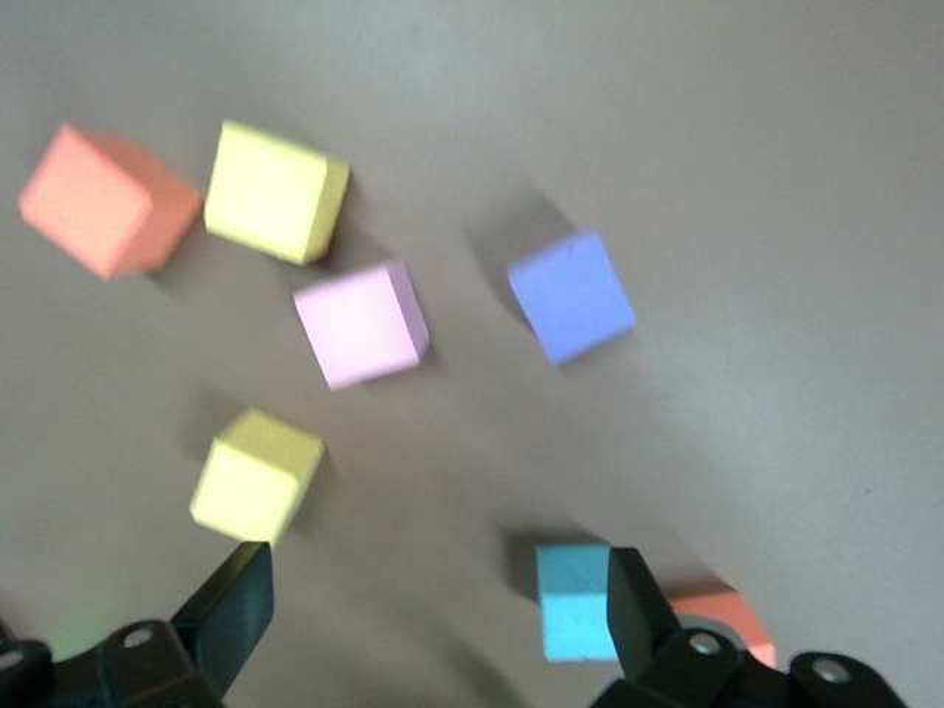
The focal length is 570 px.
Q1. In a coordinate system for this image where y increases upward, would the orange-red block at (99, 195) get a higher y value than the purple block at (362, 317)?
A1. Yes

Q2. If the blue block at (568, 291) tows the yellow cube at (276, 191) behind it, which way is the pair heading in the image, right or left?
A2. Right

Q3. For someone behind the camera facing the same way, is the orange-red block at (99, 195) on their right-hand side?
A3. No

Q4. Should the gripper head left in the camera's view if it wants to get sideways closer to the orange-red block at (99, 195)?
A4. Yes

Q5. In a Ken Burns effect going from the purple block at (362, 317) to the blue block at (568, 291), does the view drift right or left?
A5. Right

